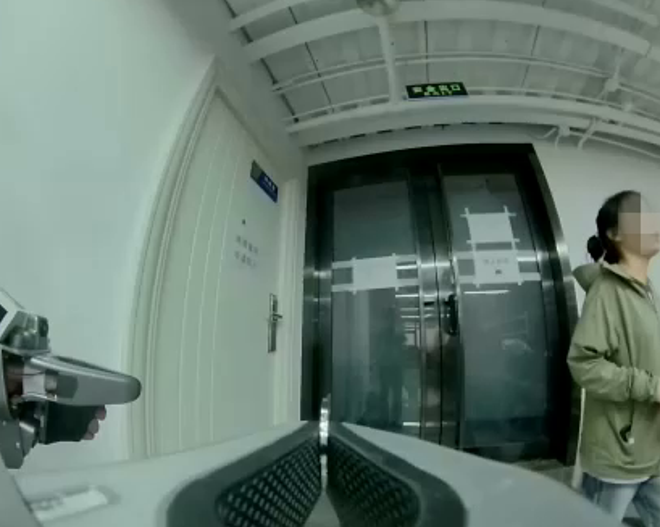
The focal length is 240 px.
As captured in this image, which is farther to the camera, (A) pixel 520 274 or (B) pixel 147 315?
(A) pixel 520 274

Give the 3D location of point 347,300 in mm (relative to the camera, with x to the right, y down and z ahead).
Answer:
(127, 262, 1709)

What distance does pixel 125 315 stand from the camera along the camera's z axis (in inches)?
20.70

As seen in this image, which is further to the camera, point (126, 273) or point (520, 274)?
point (520, 274)

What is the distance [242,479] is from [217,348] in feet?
3.208

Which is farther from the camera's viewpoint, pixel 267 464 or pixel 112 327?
pixel 112 327

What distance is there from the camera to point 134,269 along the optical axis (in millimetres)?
572

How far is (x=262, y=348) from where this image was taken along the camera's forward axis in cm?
119.7

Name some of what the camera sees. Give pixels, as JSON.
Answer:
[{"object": "key", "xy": [321, 423]}]

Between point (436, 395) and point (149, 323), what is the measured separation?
5.096 feet

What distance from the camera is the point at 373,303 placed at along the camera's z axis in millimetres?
1645

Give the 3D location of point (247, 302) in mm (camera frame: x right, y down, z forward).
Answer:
(-397, 181, 1125)

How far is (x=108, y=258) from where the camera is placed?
50.9cm

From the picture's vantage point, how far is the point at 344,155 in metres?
1.977

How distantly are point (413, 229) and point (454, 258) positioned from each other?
35.9 centimetres

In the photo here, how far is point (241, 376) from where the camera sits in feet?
3.269

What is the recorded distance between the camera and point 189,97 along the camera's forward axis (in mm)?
795

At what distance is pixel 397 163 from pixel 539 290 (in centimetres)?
141.2
